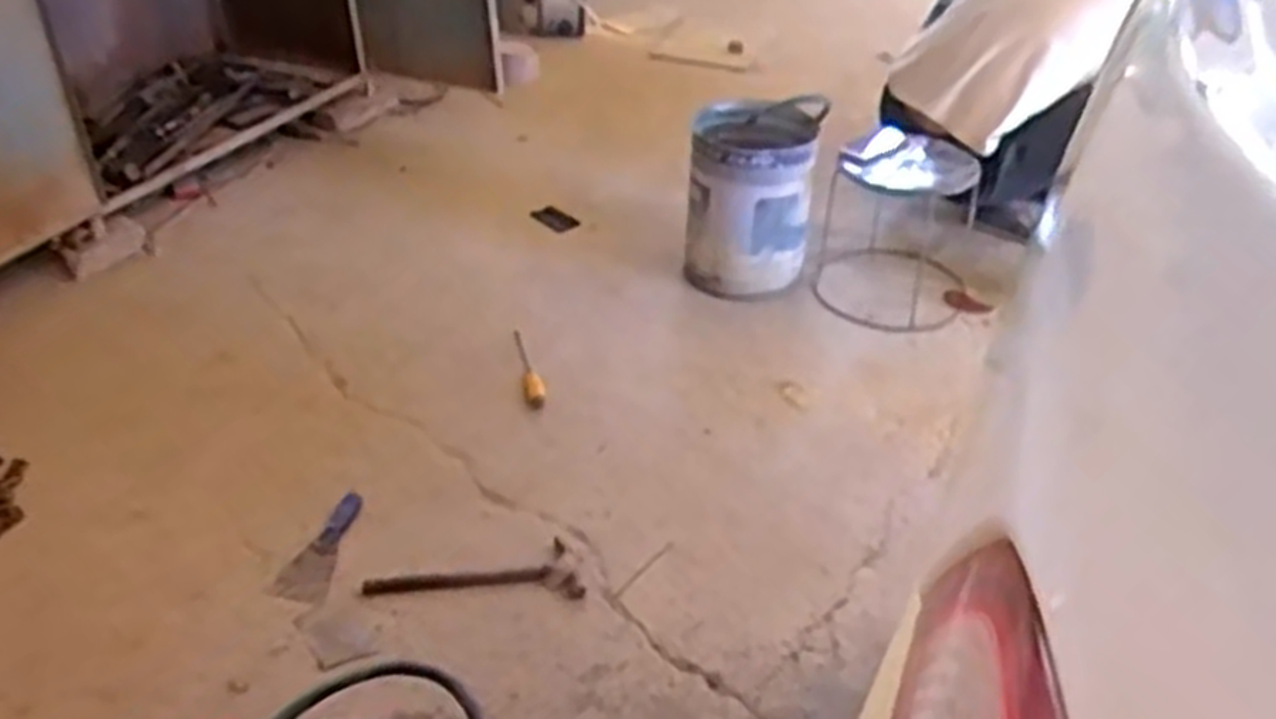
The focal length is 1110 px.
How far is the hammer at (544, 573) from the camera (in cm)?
165.9
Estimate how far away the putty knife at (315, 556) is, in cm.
171.3
